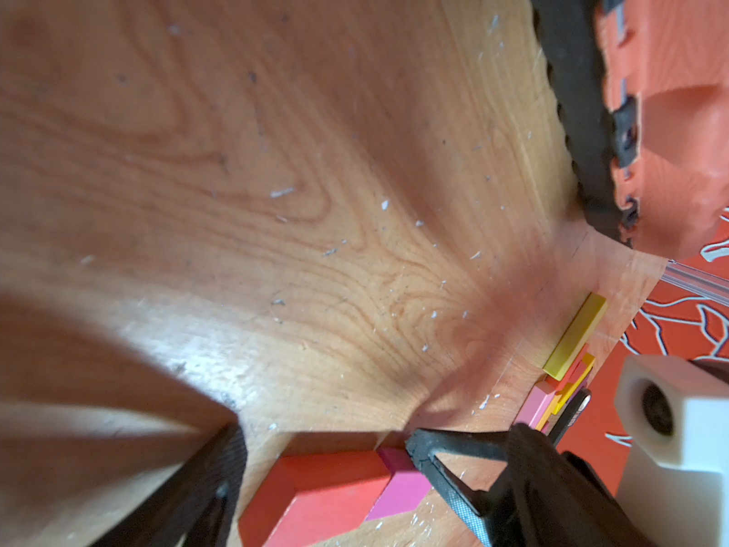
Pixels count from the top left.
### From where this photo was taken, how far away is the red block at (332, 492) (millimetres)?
121 mm

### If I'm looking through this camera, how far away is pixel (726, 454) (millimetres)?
111 mm

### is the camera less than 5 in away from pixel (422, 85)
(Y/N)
Y

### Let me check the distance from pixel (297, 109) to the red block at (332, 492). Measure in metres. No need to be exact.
0.13 m

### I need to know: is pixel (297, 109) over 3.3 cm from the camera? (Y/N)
Y

